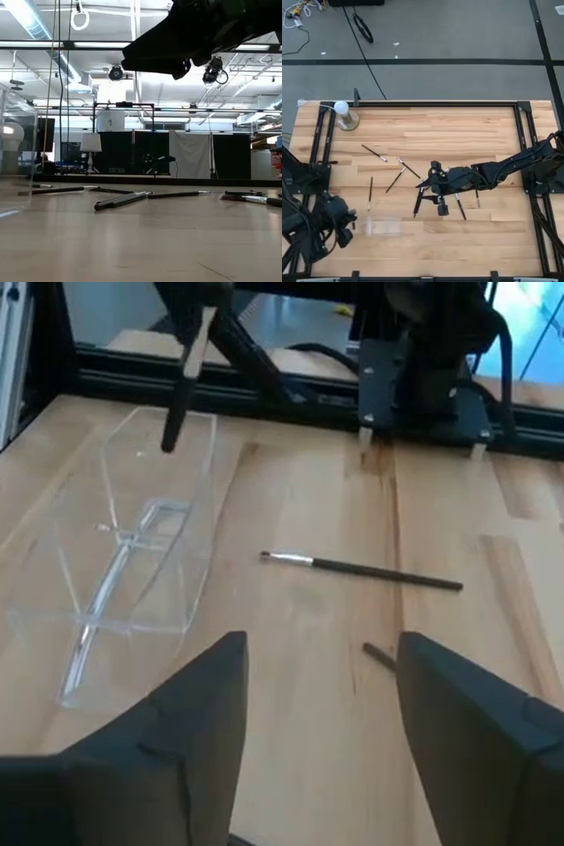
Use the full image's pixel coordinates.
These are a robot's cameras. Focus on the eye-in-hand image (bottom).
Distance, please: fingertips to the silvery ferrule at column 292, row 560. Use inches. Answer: 9.9 in
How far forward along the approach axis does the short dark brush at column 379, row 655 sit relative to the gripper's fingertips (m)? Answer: 0.172 m
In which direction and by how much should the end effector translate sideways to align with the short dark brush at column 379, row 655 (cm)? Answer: right 5.0 cm
